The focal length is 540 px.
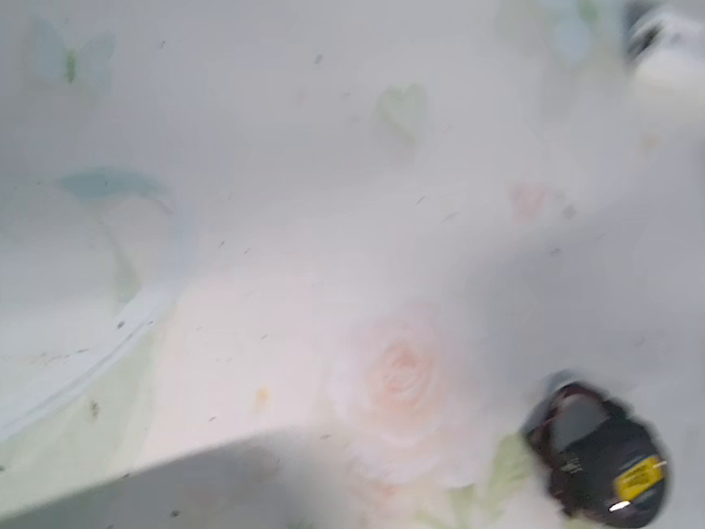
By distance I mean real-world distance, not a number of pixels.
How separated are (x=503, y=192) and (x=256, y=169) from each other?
0.170 m

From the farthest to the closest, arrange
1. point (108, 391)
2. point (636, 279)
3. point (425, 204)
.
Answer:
1. point (636, 279)
2. point (425, 204)
3. point (108, 391)

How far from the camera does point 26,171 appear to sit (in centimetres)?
26.4

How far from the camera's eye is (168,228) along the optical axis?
28.5cm

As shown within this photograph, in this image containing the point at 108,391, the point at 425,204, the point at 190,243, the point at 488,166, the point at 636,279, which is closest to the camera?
the point at 108,391

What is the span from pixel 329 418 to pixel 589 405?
0.590ft

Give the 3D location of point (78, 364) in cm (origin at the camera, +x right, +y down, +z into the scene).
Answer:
(-13.3, 4.6, 25.0)

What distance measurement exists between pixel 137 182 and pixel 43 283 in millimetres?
67

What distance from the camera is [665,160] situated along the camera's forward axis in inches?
17.99

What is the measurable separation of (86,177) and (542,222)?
0.946 ft

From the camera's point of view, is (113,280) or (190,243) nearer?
(113,280)

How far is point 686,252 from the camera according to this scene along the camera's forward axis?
1.458 ft

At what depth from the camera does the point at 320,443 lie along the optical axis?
0.289m

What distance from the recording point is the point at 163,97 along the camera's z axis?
30.1 centimetres

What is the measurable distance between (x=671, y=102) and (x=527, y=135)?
0.156m

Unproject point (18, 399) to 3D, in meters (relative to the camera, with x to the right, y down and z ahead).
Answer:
(-0.155, 0.059, 0.236)

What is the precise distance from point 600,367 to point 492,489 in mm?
120

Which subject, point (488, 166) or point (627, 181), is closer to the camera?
point (488, 166)

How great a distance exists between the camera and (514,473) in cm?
33.5

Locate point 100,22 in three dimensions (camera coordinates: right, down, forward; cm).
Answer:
(-13.3, -11.6, 29.8)

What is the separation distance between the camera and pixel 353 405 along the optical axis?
0.302m

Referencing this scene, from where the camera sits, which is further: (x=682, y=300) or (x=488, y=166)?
(x=682, y=300)

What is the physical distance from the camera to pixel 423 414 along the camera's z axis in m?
0.319
